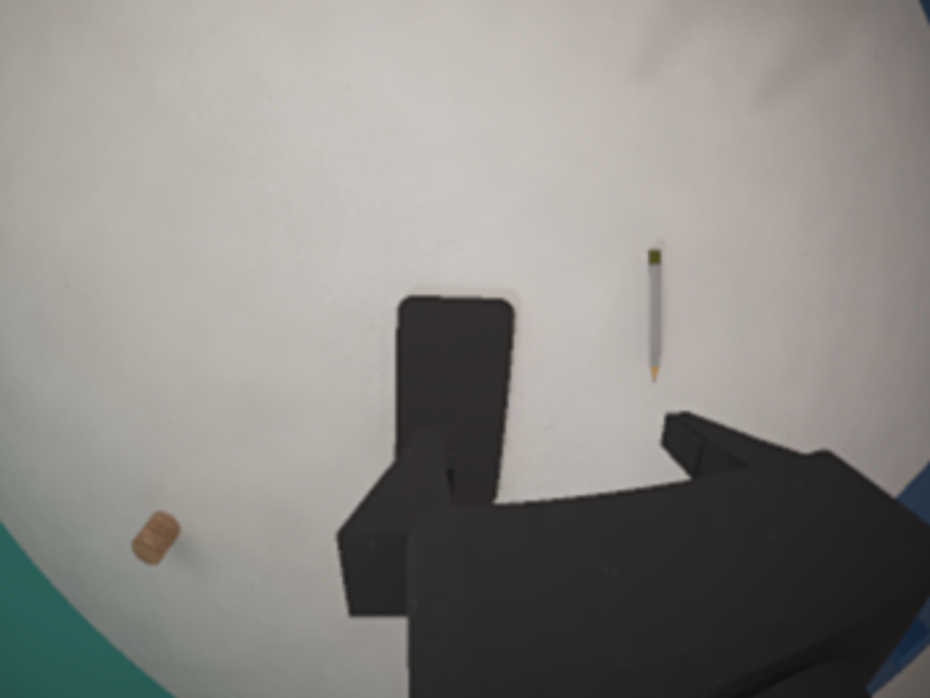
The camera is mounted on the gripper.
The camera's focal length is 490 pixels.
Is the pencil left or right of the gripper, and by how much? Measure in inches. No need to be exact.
5 inches to the right
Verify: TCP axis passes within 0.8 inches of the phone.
No
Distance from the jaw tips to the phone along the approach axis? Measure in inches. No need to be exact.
About 6 inches
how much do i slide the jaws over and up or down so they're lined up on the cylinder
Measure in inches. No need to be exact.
10 inches to the left / 7 inches down
